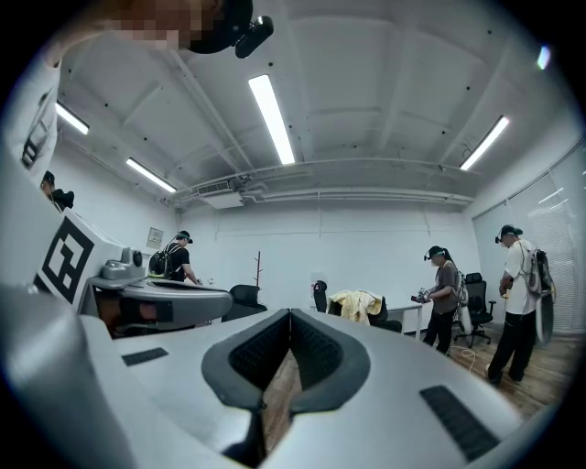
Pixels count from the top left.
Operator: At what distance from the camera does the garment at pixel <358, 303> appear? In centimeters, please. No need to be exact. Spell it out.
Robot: fifty-seven centimetres
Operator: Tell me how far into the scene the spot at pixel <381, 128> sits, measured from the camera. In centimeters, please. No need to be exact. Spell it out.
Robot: one hundred seventy-eight centimetres
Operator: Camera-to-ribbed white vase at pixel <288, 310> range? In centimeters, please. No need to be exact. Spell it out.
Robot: no ribbed white vase visible
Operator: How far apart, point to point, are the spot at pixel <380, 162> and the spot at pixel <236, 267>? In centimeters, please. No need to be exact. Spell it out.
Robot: three hundred seventy-one centimetres
